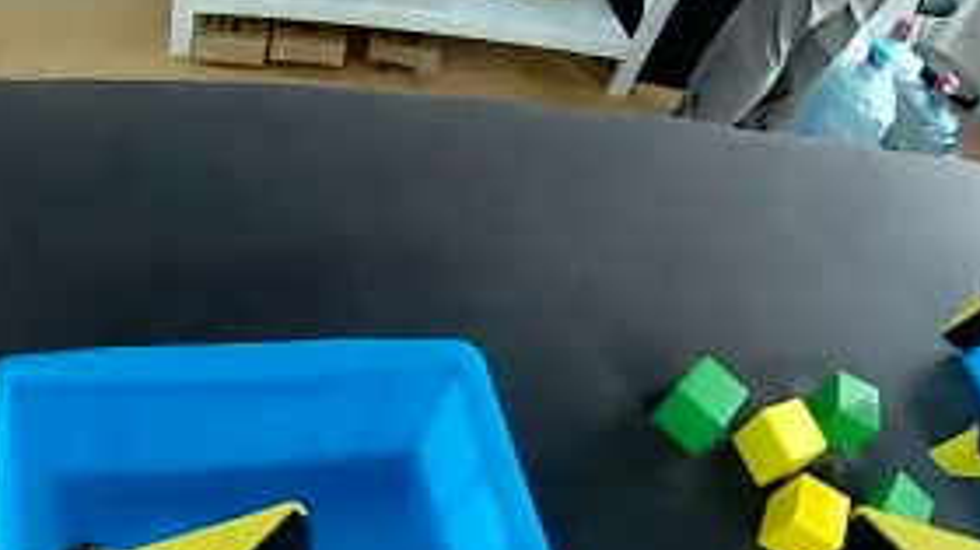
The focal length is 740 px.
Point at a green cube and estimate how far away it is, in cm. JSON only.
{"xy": [701, 408], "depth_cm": 33.4}
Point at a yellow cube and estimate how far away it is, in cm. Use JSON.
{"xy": [803, 530], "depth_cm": 30.8}
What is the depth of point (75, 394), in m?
0.192
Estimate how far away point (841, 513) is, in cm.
32.0
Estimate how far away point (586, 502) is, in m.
0.309
